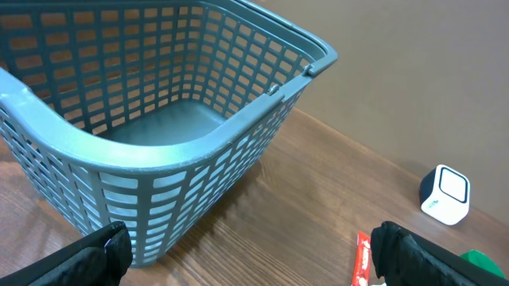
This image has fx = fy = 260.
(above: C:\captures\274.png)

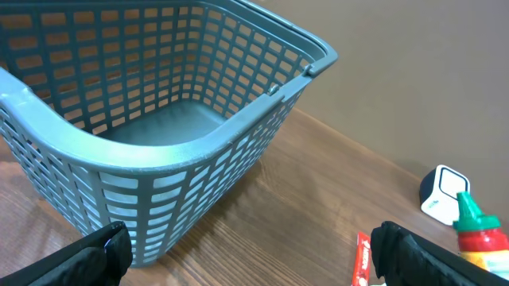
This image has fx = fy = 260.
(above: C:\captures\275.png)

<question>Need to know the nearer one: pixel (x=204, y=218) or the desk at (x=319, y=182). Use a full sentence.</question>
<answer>Comparing pixel (x=204, y=218) with the desk at (x=319, y=182), the nearer to the camera is pixel (x=204, y=218).</answer>
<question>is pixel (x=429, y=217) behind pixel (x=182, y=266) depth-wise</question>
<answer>yes</answer>
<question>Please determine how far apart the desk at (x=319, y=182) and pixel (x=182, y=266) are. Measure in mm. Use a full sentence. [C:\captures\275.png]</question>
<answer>The direct distance between the desk at (x=319, y=182) and pixel (x=182, y=266) works out to 354 millimetres.</answer>
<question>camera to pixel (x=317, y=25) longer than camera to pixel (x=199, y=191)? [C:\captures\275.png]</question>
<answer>yes</answer>
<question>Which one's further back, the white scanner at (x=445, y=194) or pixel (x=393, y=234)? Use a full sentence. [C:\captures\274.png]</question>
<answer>Comparing how far the white scanner at (x=445, y=194) and pixel (x=393, y=234) are from the camera, the farther is the white scanner at (x=445, y=194).</answer>
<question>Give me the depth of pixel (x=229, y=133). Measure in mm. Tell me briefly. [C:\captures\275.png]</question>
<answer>The distance between the lens and pixel (x=229, y=133) is 178 millimetres.</answer>
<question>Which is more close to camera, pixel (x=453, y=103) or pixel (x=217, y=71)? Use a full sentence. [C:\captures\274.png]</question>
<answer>The nearer to the camera, of pixel (x=453, y=103) and pixel (x=217, y=71), is pixel (x=217, y=71).</answer>
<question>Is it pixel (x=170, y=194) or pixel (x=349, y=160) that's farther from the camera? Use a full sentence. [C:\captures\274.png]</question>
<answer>Of pixel (x=170, y=194) and pixel (x=349, y=160), the one farther from the camera is pixel (x=349, y=160).</answer>
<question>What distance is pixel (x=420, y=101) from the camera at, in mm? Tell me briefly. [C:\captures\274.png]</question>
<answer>Pixel (x=420, y=101) is at a depth of 673 millimetres.</answer>
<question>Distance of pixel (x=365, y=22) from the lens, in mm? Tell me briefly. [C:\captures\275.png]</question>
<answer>Looking through the camera, pixel (x=365, y=22) is about 640 millimetres away.</answer>
